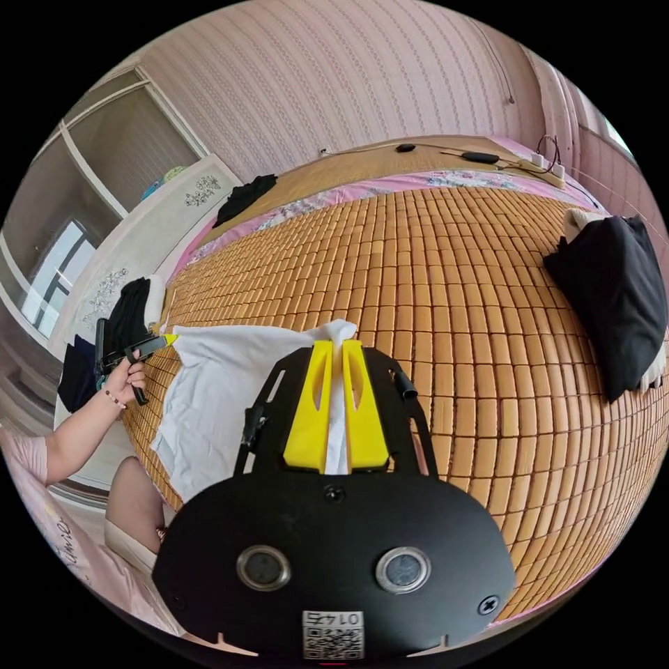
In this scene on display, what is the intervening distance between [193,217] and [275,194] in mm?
717

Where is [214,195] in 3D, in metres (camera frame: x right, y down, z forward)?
(-0.941, -1.132, 1.107)

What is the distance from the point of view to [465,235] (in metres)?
0.267

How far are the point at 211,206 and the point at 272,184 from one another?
0.529 meters

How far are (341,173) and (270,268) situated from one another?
637 millimetres

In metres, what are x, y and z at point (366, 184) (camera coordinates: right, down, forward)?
(0.103, -0.501, 0.508)

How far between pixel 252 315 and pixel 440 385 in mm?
345

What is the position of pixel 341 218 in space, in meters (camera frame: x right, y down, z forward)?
(0.017, -0.299, 0.428)

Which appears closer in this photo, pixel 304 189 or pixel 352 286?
pixel 352 286

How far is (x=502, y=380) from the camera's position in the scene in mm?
159

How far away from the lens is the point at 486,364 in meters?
0.174

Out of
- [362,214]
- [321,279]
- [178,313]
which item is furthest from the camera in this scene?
[178,313]

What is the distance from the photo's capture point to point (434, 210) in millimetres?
327

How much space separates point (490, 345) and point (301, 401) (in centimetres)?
21.9

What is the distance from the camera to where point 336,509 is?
39 mm

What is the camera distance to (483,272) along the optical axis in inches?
8.83

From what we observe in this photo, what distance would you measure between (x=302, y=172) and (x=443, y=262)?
1.219 metres

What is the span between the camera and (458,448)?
5.81 inches

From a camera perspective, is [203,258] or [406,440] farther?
[203,258]

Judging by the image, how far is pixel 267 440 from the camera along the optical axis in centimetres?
6.2

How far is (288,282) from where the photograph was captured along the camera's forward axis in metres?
0.372

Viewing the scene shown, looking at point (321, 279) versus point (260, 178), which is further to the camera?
point (260, 178)

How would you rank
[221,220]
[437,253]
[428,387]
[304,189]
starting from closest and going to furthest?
[428,387] → [437,253] → [304,189] → [221,220]
